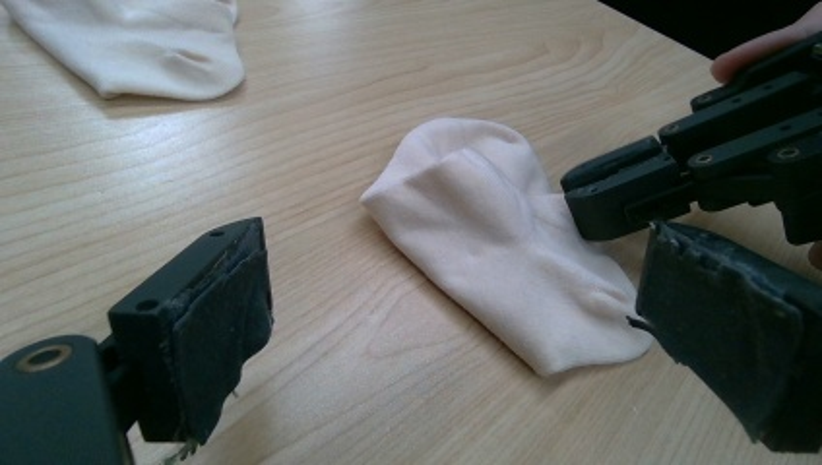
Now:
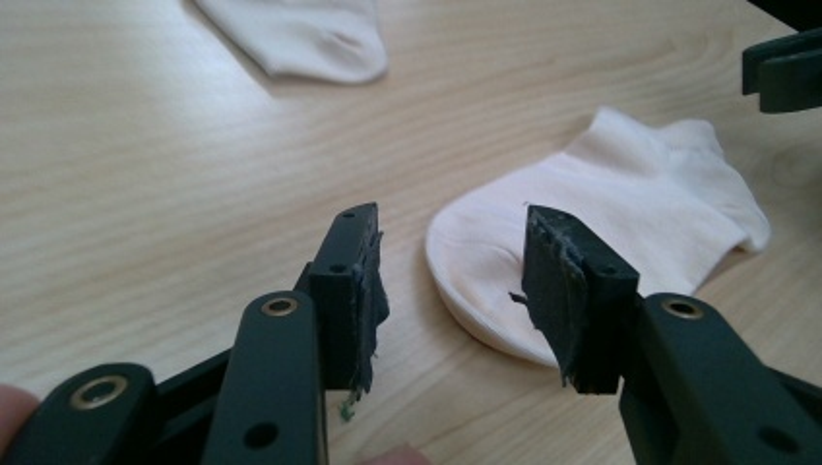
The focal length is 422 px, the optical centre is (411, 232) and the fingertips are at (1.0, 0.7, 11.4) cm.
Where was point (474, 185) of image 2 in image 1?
[332, 188]
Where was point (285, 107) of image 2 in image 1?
[121, 127]
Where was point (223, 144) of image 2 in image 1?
[40, 169]
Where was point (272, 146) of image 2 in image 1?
[100, 167]
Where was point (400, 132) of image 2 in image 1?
[252, 144]
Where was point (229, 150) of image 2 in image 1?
[46, 174]
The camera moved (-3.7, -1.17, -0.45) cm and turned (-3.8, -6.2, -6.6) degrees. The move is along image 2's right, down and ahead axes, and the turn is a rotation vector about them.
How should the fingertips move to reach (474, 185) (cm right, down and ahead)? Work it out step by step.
Match in image 1: (332, 188)
Lens distortion: small
Corrected for the turn = (332, 188) rotated by (3.8, 6.2, 6.6) degrees = (385, 154)
Disparity in x = 385 - 474 = -89 px
Pixels from centre = 385 - 411 = -26 px
Depth = (focal length * move right - pixels from centre * move ahead) / disparity = (422 * (-3.7) - (-26) * (-0.45)) / (-89) = (-1561.4 - 11.7) / (-89) = -1573.1 / (-89) = 17.7 cm
Right of the camera = (x - centre x) * depth / focal length = (474 - 411) * 17.7 / 422 = 2.6 cm
Down from the camera = (y - centre y) * depth / focal length = (185 - 232) * 17.7 / 422 = -2.0 cm
From the fingertips = (right, down, depth) - fingertips = (2.6, -2.0, 17.7) - (1.0, 0.7, 11.4) = (1.6, -2.7, 6.3) cm
Between the fingers? no
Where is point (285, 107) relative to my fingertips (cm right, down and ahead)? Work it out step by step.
Match in image 1: (121, 127)
Lens distortion: small
Corrected for the turn = (121, 127) rotated by (3.8, 6.2, 6.6) degrees = (193, 76)
Disparity in x = 193 - 285 = -92 px
Pixels from centre = 193 - 411 = -218 px
Depth = (focal length * move right - pixels from centre * move ahead) / disparity = (422 * (-3.7) - (-218) * (-0.45)) / (-92) = (-1561.4 - 98.1) / (-92) = -1659.5 / (-92) = 18.0 cm
Right of the camera = (x - centre x) * depth / focal length = (285 - 411) * 18.0 / 422 = -5.4 cm
Down from the camera = (y - centre y) * depth / focal length = (107 - 232) * 18.0 / 422 = -5.3 cm
From the fingertips = (right, down, depth) - fingertips = (-5.4, -5.3, 18.0) - (1.0, 0.7, 11.4) = (-6.4, -6.0, 6.6) cm
Between the fingers? no
